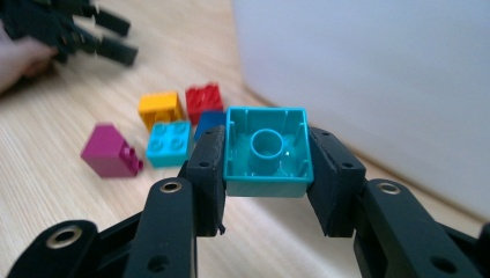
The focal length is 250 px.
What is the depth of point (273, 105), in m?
0.228
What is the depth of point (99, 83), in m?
0.284
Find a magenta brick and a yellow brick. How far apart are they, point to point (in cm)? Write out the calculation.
Magenta brick: at (110, 152), depth: about 17.7 cm
Yellow brick: at (160, 108), depth: about 20.3 cm
Difference in the image plane: about 4.3 cm
Depth difference = 20.3 - 17.7 = 2.6 cm
Straight-line distance = sqrt(difference in the image plane^2 + depth difference^2) = sqrt(4.3^2 + 2.6^2) = 5.0 cm
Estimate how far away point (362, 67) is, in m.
0.139
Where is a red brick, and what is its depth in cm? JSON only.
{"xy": [205, 100], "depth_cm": 22.2}
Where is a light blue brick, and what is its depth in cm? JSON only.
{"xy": [169, 143], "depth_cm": 19.4}
